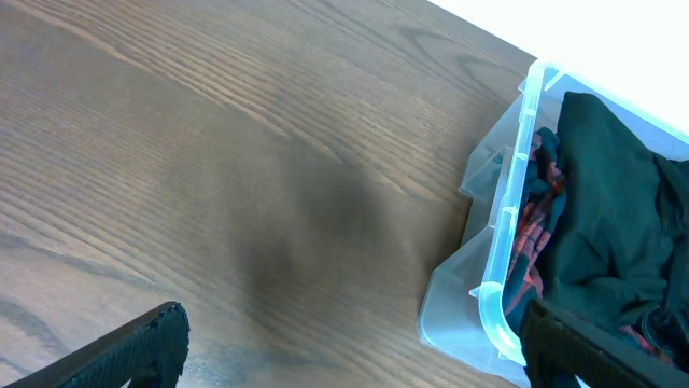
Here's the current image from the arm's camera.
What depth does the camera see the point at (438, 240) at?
around 364 mm
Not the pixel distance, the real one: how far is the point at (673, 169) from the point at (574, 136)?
around 105 mm
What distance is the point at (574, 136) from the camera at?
around 263 mm
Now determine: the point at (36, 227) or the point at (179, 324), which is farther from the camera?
the point at (36, 227)
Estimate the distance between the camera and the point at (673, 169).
around 288 mm
